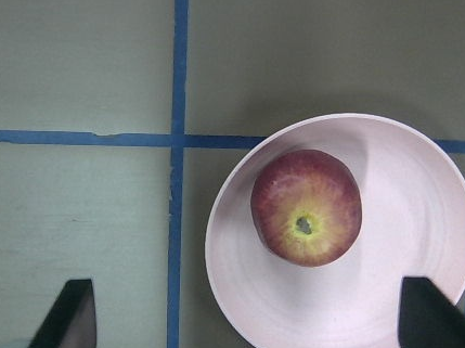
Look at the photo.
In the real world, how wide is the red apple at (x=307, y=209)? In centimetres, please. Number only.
6.9
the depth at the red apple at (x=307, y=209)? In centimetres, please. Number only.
31.8
